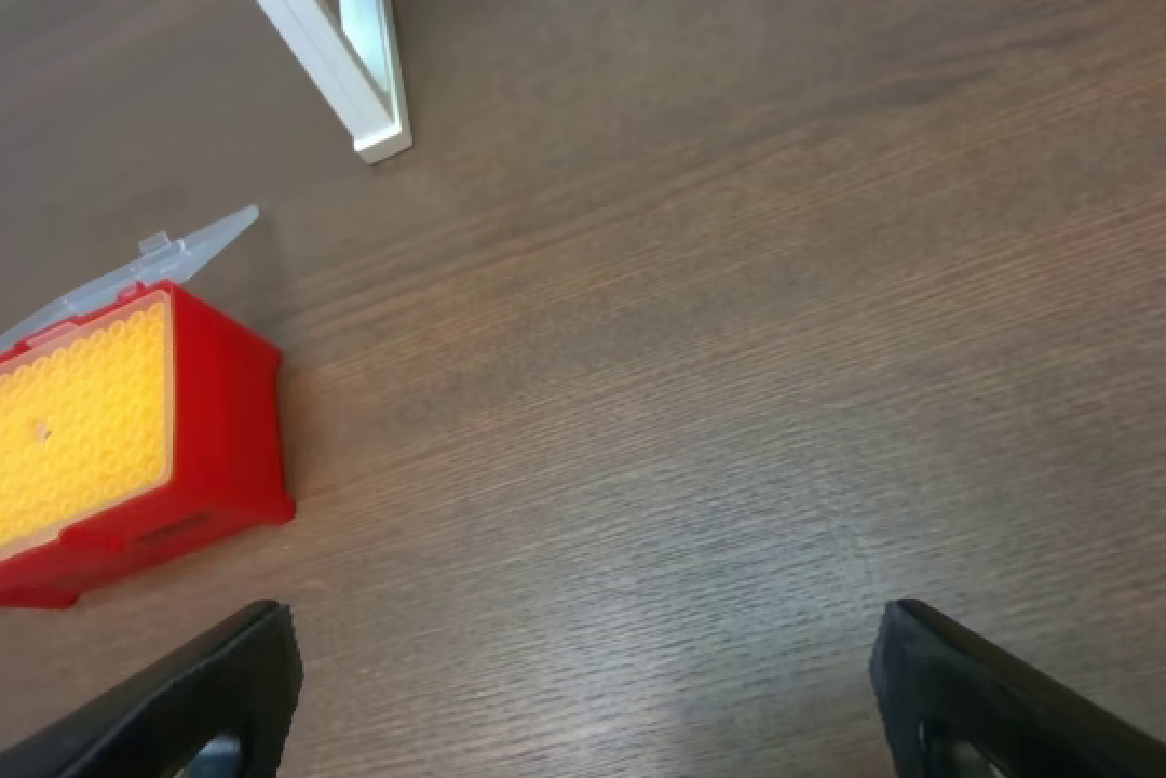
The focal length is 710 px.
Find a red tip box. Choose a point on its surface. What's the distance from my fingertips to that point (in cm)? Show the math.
Where the fingertips would meet: at (585, 611), depth: about 9.9 cm
Red tip box: at (80, 452), depth: about 24.7 cm
Forward = object depth - fingertip depth = 24.7 - 9.9 = 14.8 cm
Right of the fingertips: about -17.7 cm
Down from the fingertips: about -1.0 cm
Total distance = sqrt(forward^2 + right^2 + down^2) = sqrt(14.8^2 + (-17.7)^2 + (-1.0)^2) = 23.1 cm
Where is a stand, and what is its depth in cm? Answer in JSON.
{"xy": [353, 76], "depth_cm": 30.8}
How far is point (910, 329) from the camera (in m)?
0.23
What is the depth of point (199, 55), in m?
0.41
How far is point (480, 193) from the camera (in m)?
0.31
